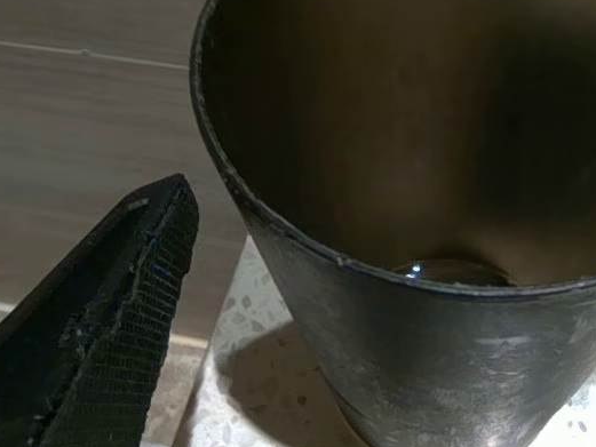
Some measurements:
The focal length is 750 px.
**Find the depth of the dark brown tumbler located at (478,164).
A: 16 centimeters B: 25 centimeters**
A

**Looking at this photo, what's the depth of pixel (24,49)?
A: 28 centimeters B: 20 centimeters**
A

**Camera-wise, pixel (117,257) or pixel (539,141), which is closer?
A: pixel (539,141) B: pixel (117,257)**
B

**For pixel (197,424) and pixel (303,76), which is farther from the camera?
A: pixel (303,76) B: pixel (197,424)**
B

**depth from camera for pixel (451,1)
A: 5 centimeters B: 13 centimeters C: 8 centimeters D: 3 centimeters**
B

